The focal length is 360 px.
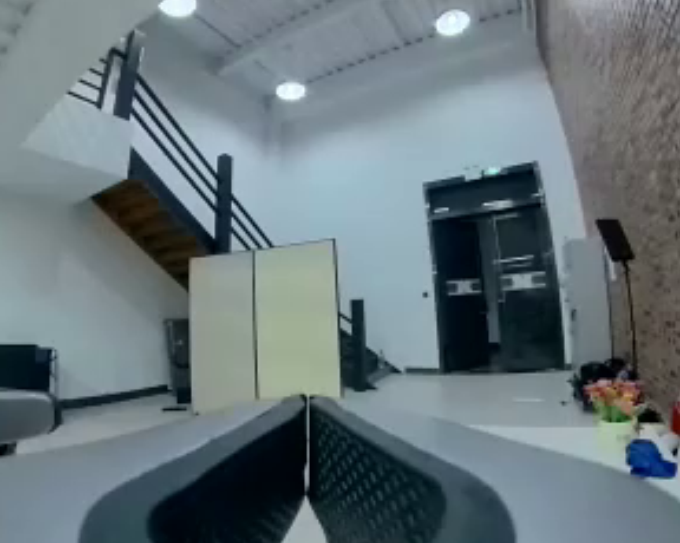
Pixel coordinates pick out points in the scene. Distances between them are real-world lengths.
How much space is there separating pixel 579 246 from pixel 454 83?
144.70 inches

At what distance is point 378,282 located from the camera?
6390 mm

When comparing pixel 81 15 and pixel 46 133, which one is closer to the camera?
pixel 81 15

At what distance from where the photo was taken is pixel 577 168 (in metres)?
4.773

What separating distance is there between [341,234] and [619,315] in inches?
182.93

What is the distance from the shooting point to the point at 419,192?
616.6 centimetres

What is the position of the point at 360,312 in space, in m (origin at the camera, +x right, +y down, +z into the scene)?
(0.289, 0.592, 5.111)

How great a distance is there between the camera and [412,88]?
625.2cm

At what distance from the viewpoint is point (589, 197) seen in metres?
4.385

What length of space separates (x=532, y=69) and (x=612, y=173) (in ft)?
11.133

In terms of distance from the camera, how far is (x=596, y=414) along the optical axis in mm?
3028

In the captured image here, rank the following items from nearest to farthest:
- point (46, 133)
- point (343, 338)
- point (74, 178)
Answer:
point (46, 133), point (74, 178), point (343, 338)

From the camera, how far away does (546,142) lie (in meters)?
5.231

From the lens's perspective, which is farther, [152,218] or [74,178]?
[152,218]

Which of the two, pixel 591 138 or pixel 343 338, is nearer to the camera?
pixel 591 138

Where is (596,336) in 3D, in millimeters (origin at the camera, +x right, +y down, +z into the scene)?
(3246, 886, 4074)

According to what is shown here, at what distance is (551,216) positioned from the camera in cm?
521.3

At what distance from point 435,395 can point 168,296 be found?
3985 mm

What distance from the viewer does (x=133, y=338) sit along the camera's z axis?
4.354 metres

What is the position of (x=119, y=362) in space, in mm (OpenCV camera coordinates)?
(-2836, 1250, 4132)

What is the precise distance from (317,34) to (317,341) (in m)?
5.463

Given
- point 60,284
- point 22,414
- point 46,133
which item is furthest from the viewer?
point 60,284

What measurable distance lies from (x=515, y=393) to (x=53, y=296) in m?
5.740
